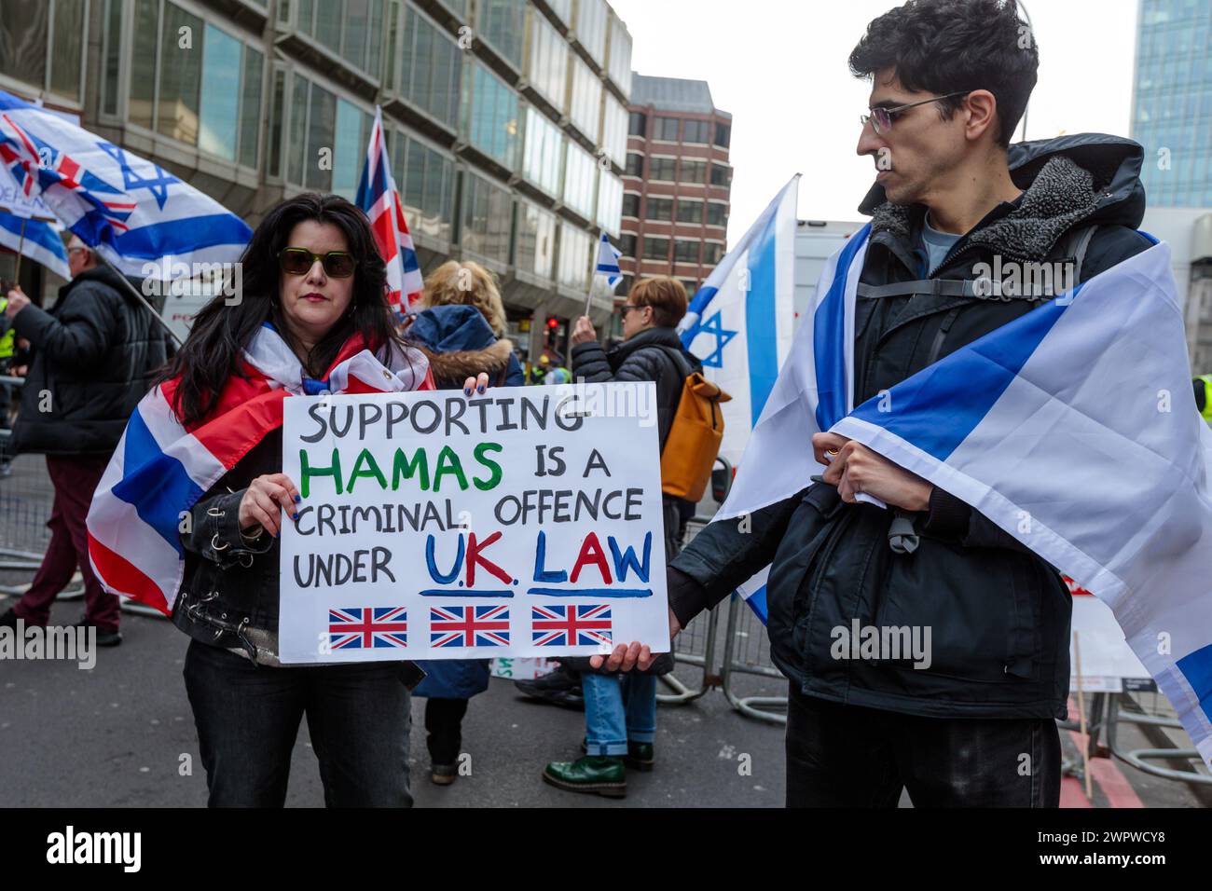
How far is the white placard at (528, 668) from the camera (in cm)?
466.8
